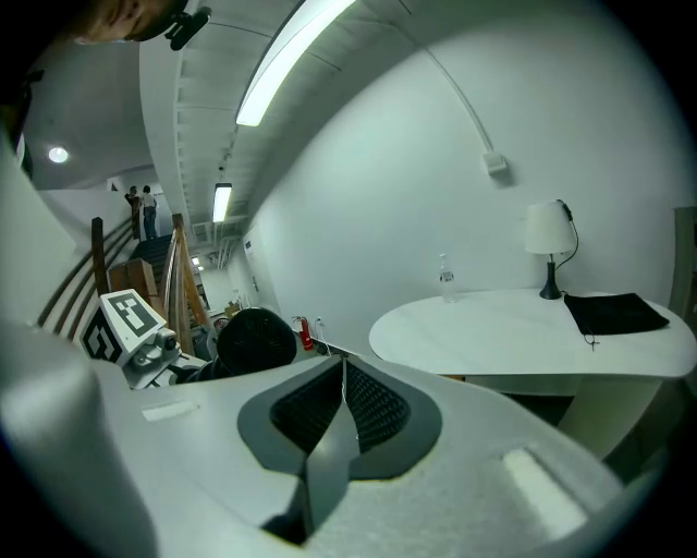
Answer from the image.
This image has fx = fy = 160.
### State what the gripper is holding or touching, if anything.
The gripper does not appear to be holding or touching any object.

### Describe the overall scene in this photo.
A fisheye view shows an indoor space with pale walls and long ceiling lights, with a gripper in the foreground. On the right, a white table with rounded ends holds a lamp, a clear plastic bottle and a black cloth-like item. On the left are a device with black-and-white square markers and a staircase with wooden posts, with people standing near the top.

### Report the point-to-point distance between the surface at (240,187) and the surface at (218,294). Tell me briefly.
Around 3.57 m, point to point.

### the depth at the surface at (218,294)? Tell me briefly.
It's 4.28 m away.

### Which is further into the scene, the spot at pixel (256,340) or the surface at (492,331)? Tell me briefly.
The surface at (492,331) is further away.

### Give the 3D distance separating the surface at (488,216) and the spot at pixel (256,340). Tell me briefly.
About 0.92 m, straight-line.

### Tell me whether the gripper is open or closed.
It looks closed.

